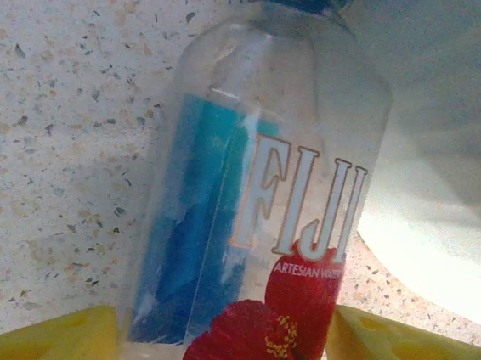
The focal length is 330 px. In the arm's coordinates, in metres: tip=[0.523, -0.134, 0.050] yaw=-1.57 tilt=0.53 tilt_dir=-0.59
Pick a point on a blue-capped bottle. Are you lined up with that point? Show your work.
Blue-capped bottle: pixel (274, 127)
Going straight down, the gripper lands at: (219, 324)
Gap right in the picture ≈ 0.006 m
Gap up in the picture ≈ 0.052 m
Picture right, in the arm's axes = (cos(yaw), sin(yaw)) = (cos(-1.57), sin(-1.57)) = (0.001, -1.000)
Picture up, in the arm's axes = (-sin(yaw), cos(yaw)) = (1.000, 0.001)
Move = gap right × picture right + gap up × picture up = 0.006 × (0.001, -1.000) + 0.052 × (1.000, 0.001) = (0.052, -0.006) m
Goal = tip + move = (0.523, -0.134) + (0.052, -0.006) = (0.575, -0.140) m
Length of the move = √(0.052² + (-0.006)²) = 0.052 m
Lined up (within 0.02 m)? 0.052 ≥ 0.02, so no
